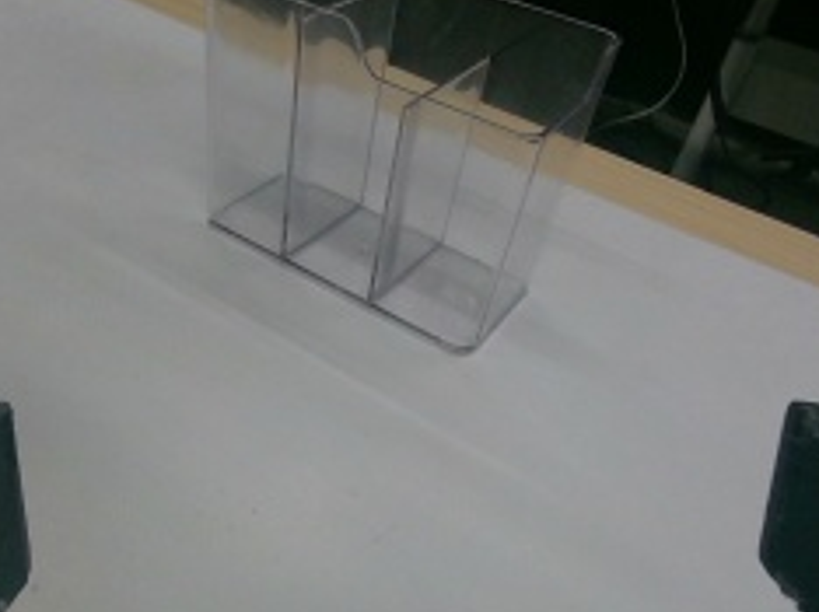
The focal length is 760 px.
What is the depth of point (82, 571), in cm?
20.1
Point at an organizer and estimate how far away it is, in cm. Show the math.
Pixel: (428, 64)
Endpoints: (207, 69), (554, 199)
Size in pixels = √((554 − 207)² + (199 − 69)²) = 371 px
Real size ≈ 13.2 cm
Distance from the camera = focal length × real size ÷ size in pixels = 760 × 13.2 ÷ 371 = 27.0 cm
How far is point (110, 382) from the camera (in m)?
0.25
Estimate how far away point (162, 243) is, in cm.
30.8
